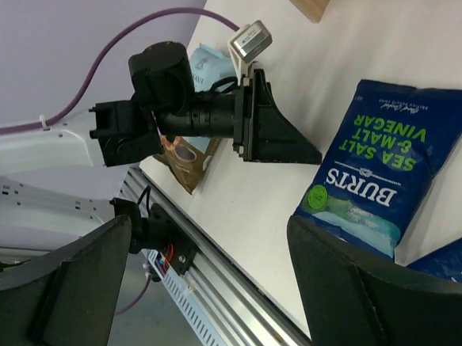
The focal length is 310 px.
What direction, left or right, puts the gripper in line with the bag at <397, 135>? Tell me briefly. My answer: right.
how far is the bag at <397, 135> in front of gripper along the direction its pointing
Measure in millimeters. Tell me briefly. Approx. 165 millimeters.
